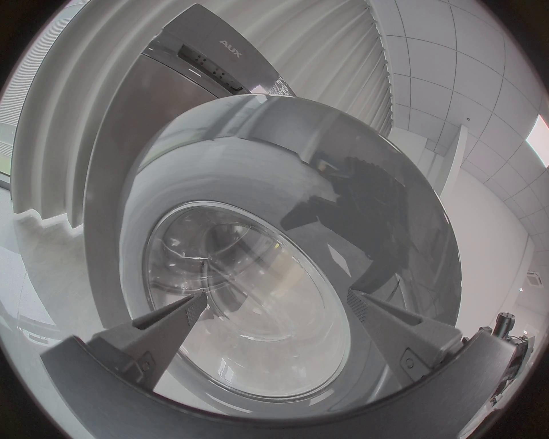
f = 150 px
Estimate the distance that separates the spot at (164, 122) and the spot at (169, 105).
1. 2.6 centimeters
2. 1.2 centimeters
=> 1
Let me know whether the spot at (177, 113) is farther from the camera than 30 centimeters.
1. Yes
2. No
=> 2
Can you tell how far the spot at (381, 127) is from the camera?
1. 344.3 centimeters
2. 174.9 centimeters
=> 2
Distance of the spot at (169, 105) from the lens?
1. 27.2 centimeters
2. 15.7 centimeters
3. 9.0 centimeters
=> 2
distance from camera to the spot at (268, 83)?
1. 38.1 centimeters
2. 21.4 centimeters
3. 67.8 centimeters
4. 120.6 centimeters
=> 2
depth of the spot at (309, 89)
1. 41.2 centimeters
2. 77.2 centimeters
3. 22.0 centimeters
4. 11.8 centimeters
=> 2
